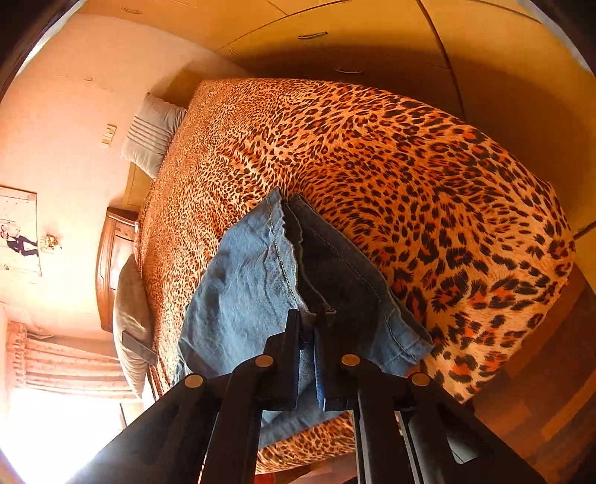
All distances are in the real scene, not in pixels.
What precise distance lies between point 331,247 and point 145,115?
1615 mm

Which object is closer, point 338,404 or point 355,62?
point 338,404

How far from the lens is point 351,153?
0.719 ft

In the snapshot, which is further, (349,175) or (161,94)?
(161,94)

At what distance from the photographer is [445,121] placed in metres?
0.146

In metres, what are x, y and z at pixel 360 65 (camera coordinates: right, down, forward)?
(0.170, -0.572, 0.496)

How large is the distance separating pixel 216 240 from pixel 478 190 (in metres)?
0.368

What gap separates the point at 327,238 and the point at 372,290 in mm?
64

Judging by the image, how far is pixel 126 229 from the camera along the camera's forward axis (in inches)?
60.75

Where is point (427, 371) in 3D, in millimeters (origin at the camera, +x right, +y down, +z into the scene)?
(95, 89, 139)

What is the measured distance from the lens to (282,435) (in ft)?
0.695

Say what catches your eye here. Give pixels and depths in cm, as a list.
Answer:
- grey striped pillow (151, 134): 106.4 cm

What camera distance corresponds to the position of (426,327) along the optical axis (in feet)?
0.482

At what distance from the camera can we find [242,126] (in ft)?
1.349

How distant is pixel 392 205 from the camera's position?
0.182 metres

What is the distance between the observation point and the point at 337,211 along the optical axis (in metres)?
0.217

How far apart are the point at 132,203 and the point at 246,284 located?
195.9 cm

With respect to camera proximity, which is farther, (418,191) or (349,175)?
(349,175)
